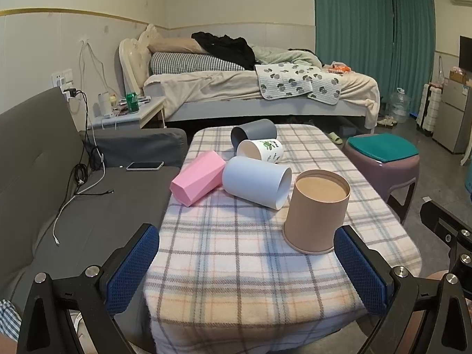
The actual length of the pink faceted cup near (198, 181) is close to 0.109 metres.
In the comparison between the bed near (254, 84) and the light blue cup near (257, 181), the closer to the camera is the light blue cup.
The white leaf-print cup near (260, 150) and the tan cup near (314, 212) differ in depth, and the closer of them is the tan cup.
Of the grey cup near (254, 132) and the plaid table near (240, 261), the one with the larger depth is the grey cup.
The distance between the lens and the pink faceted cup near (198, 181) is 0.344 metres.
